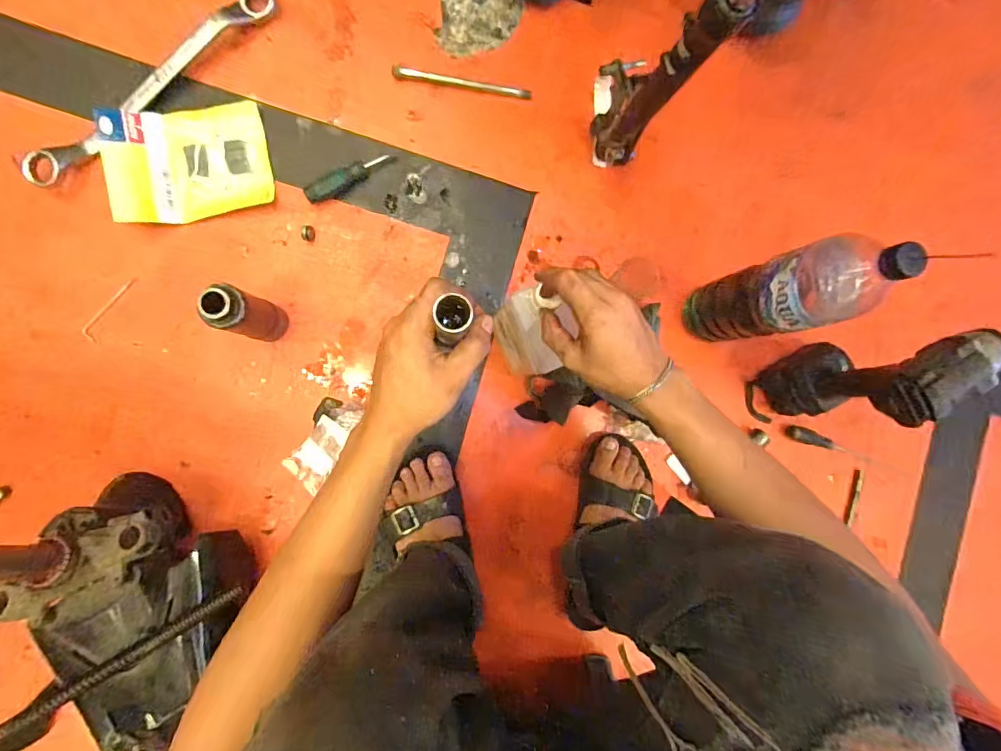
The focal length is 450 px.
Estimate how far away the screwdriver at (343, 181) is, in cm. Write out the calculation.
Opposite edges: (307, 200), (388, 154)
Real size across the line of sight ≈ 12.9 cm
Size in pixels = √((388 − 307)² + (200 − 154)²) = 93 px
Distance from the camera = focal length × real size / size in pixels = 450 × 12.9 / 93 = 62.4 cm
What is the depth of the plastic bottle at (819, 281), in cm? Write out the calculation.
Opposite edges: (686, 328), (925, 249)
Real size across the line of sight ≈ 30.4 cm
Size in pixels = √((925 − 686)² + (328 − 249)²) = 252 px
Distance from the camera = focal length × real size / size in pixels = 450 × 30.4 / 252 = 54.3 cm
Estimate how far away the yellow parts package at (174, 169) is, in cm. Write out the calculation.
Opposite edges: (101, 162), (271, 162)
Real size across the line of sight ≈ 22.8 cm
Size in pixels = 271 − 101 = 170 px
Distance from the camera = focal length × real size / size in pixels = 450 × 22.8 / 170 = 60.4 cm
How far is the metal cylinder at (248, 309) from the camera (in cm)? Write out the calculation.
Opposite edges: (197, 299), (287, 329)
Real size across the line of sight ≈ 11.7 cm
Size in pixels = √((287 − 197)² + (329 − 299)²) = 95 px
Distance from the camera = focal length × real size / size in pixels = 450 × 11.7 / 95 = 55.4 cm
